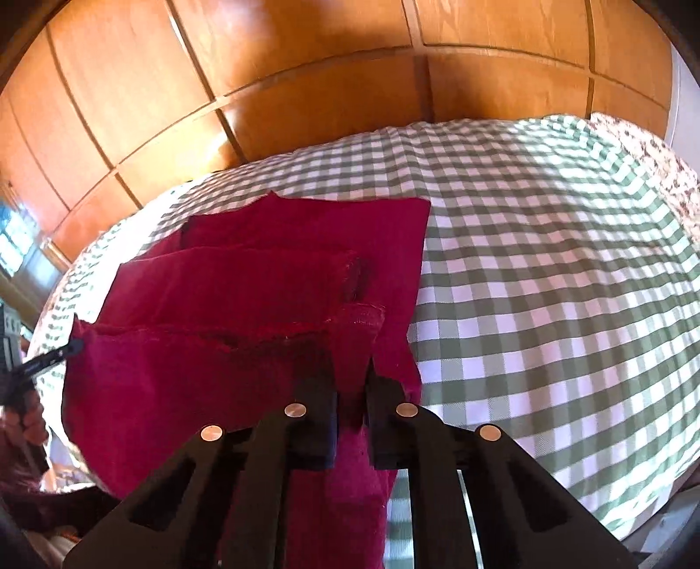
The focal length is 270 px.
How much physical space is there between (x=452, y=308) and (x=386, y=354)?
0.060 m

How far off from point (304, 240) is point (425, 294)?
0.413ft

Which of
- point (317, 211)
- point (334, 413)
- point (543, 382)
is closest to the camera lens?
point (334, 413)

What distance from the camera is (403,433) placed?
73 millimetres

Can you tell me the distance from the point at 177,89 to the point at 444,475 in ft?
2.118

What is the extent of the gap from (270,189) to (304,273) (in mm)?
186

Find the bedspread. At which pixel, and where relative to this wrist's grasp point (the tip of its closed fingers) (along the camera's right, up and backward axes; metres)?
[547, 263], offset (0.170, 0.059, -0.059)

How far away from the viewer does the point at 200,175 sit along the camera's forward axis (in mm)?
531

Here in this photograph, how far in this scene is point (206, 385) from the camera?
17.9 centimetres

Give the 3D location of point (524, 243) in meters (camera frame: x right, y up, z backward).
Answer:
(0.159, 0.042, -0.207)

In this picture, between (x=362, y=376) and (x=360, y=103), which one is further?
(x=360, y=103)

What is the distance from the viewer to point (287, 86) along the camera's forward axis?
378mm

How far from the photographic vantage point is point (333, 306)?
0.647 feet

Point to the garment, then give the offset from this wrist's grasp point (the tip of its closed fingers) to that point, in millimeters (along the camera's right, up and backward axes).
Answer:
(271, 272), offset (-68, 51, -95)

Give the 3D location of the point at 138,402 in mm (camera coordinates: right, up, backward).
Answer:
(-193, -103, -174)

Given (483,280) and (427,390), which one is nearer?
(427,390)

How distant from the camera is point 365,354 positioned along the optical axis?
9.3 cm

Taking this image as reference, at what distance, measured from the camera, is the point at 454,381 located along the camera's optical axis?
15.2cm

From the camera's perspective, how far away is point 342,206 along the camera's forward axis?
0.271m
